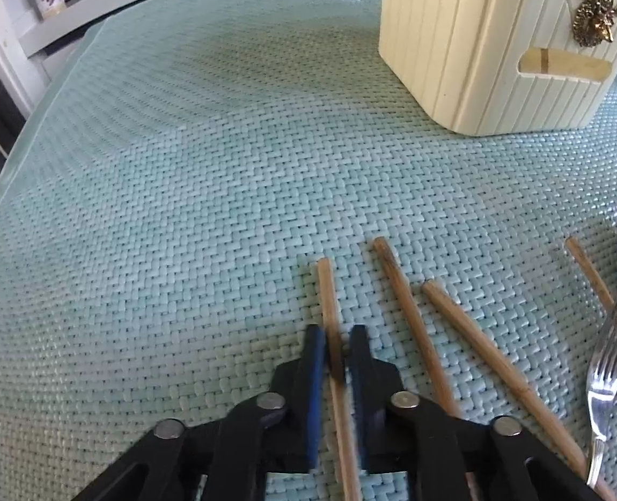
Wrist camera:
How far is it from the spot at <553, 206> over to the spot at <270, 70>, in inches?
8 in
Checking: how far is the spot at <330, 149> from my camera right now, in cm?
17 cm
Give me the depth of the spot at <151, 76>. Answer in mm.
234 mm
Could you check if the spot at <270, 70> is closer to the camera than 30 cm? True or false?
True
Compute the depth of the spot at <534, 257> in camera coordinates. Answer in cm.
13 cm
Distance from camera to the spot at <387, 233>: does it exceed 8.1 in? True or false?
False
